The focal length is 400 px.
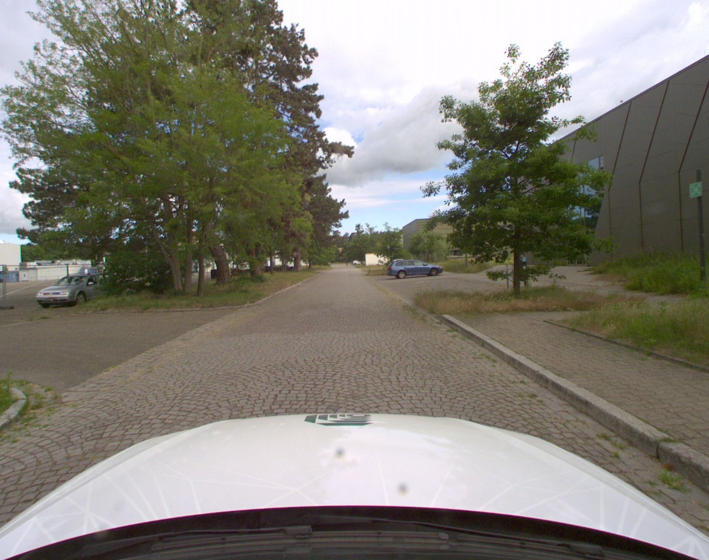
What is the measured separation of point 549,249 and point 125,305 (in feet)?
48.4

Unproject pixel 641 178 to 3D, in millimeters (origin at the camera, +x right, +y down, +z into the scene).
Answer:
(16495, -5815, 23991)

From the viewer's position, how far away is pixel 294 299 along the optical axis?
17.8 metres

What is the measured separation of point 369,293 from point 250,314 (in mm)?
7449

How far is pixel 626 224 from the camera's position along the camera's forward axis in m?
25.6

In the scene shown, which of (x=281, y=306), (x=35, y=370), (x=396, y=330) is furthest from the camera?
(x=281, y=306)

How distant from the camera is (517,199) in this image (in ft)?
35.5

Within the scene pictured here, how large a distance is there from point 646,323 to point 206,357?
6930mm

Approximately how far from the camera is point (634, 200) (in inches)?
977

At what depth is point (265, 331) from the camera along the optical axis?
919 centimetres

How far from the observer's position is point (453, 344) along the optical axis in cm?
752

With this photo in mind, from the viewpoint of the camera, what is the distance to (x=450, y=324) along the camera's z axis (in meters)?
9.53

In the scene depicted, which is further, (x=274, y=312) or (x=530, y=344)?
(x=274, y=312)

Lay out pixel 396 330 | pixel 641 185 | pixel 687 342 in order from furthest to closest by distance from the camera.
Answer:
pixel 641 185 > pixel 396 330 > pixel 687 342

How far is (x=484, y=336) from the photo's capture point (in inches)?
291

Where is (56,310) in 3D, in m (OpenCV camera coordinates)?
(-12.70, 1.28, 16.54)

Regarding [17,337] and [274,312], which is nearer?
[17,337]

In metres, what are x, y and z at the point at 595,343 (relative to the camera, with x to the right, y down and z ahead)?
(3.68, 0.94, 6.47)

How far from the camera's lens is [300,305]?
48.9 feet

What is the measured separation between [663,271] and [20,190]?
28.8 m

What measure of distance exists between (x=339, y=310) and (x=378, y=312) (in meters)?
1.30

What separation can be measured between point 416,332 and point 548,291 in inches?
223

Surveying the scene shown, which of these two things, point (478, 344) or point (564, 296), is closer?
point (478, 344)
